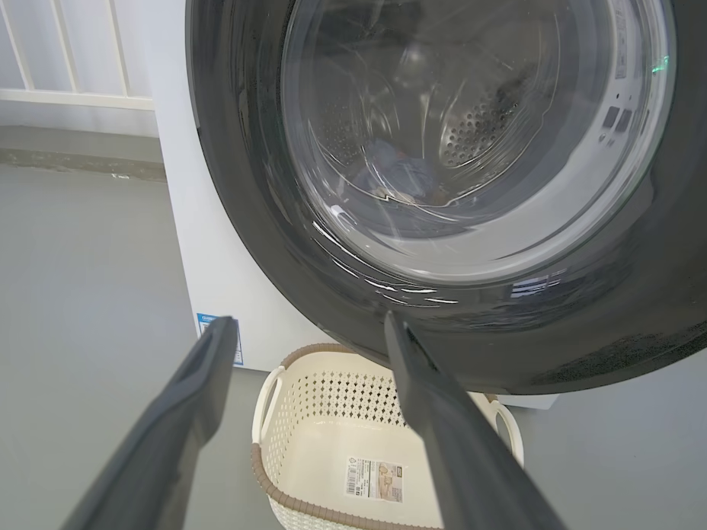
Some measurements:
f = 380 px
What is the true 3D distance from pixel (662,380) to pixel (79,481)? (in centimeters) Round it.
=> approx. 99 cm
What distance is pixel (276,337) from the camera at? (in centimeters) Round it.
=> approx. 56 cm
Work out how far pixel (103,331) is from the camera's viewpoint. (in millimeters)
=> approx. 655 mm
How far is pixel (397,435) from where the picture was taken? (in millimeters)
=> approx. 568 mm
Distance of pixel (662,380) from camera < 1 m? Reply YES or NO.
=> YES
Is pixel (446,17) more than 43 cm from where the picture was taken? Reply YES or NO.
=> NO
